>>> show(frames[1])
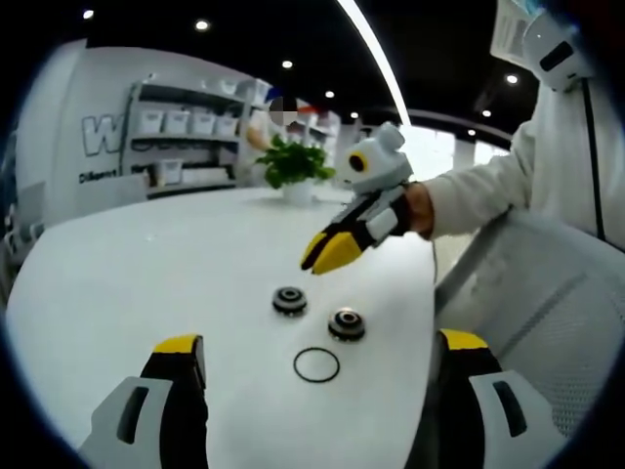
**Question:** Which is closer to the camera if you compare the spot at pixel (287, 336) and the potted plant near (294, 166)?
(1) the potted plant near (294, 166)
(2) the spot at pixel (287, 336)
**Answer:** 2

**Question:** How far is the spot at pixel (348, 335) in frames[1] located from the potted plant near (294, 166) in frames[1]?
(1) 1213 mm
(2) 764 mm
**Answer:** 2

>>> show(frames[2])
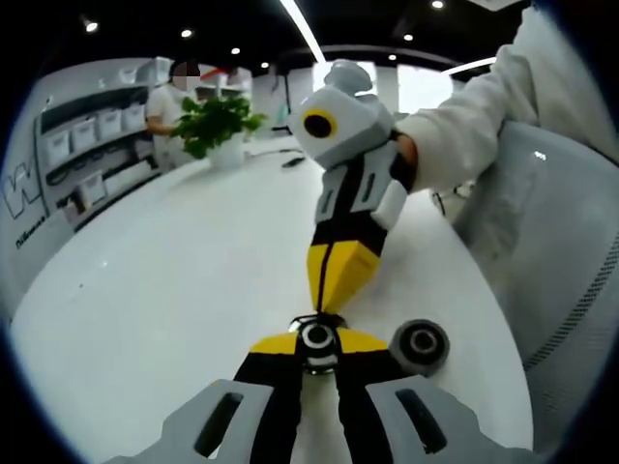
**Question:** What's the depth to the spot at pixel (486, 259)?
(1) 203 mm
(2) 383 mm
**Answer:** 1

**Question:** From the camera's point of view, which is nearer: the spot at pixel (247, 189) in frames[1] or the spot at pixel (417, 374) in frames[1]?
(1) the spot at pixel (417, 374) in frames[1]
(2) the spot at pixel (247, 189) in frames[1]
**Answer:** 1

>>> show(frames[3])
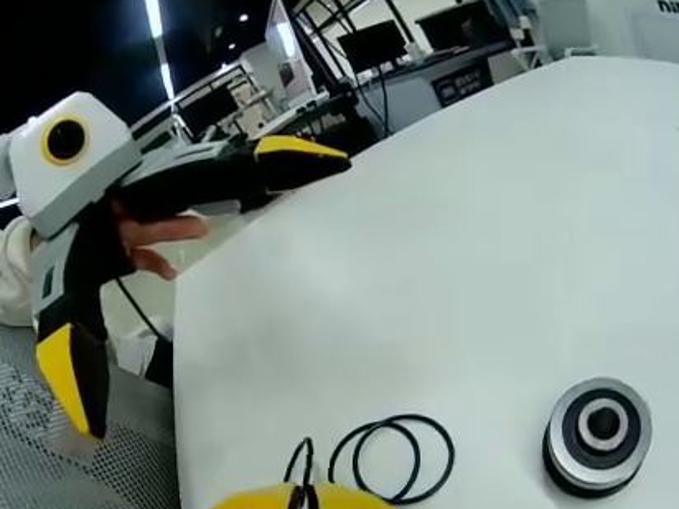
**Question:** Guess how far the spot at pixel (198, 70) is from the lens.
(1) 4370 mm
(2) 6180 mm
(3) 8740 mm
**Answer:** 1

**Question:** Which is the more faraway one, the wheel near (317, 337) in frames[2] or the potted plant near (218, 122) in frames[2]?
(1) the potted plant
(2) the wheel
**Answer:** 1

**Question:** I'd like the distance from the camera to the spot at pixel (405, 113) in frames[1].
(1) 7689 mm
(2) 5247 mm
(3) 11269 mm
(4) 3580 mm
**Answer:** 4

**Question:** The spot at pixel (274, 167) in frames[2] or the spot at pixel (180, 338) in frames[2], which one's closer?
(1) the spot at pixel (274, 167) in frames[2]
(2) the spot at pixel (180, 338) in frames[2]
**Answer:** 2

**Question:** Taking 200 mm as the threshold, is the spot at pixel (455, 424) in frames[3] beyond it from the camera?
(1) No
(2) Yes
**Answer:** 1

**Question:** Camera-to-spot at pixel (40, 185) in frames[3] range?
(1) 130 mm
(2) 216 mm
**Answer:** 1

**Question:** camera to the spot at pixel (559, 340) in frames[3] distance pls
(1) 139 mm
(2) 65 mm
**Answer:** 1

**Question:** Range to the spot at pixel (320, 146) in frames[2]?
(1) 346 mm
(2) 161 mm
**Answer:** 2

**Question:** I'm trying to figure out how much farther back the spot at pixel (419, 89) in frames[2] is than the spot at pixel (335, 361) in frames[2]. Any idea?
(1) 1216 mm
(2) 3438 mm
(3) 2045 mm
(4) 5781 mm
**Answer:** 2

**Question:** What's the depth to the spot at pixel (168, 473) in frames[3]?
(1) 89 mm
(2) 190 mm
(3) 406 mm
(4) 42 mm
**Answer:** 2

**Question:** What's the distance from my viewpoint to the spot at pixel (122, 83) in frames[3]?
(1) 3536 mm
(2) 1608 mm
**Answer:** 1

